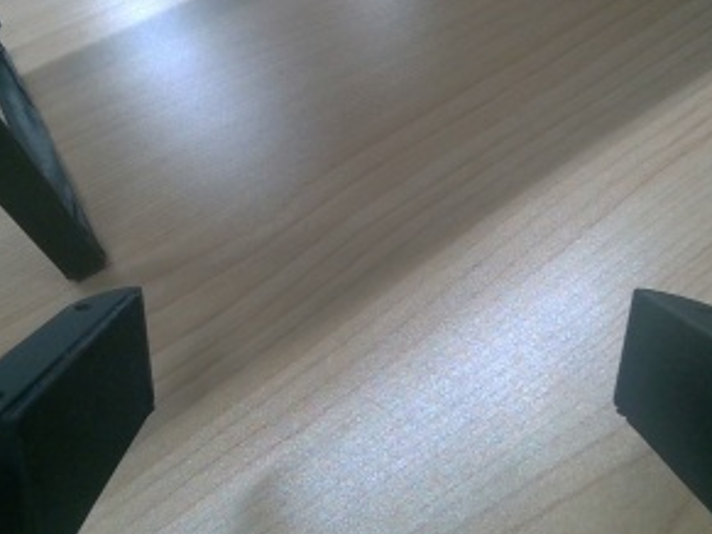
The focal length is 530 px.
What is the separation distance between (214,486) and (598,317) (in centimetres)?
10.5

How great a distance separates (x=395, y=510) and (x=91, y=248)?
0.118m

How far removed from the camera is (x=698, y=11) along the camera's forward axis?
21.6 cm

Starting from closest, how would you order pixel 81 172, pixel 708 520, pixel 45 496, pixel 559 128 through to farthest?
pixel 45 496 < pixel 708 520 < pixel 559 128 < pixel 81 172

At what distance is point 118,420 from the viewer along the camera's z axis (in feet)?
0.270

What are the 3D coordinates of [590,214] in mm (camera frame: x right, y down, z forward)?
(70, -16, 160)

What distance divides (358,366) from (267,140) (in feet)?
0.339

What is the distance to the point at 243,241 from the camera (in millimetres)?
171

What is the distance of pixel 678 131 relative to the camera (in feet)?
0.581

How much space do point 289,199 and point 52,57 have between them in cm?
18.3

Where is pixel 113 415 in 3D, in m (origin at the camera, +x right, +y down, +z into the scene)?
(-0.038, 0.023, 0.080)

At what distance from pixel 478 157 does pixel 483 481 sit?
106mm

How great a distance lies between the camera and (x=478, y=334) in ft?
0.459

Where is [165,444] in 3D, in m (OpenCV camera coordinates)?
(-0.048, 0.045, 0.131)

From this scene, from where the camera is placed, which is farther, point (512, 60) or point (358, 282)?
point (512, 60)

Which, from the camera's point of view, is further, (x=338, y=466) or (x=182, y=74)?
(x=182, y=74)

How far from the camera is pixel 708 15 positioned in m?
0.214

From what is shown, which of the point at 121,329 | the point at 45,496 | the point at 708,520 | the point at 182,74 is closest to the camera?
the point at 45,496

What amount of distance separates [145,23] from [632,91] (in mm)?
236

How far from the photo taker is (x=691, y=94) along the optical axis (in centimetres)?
18.7

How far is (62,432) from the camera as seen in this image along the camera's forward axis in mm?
67

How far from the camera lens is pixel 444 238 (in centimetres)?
16.1
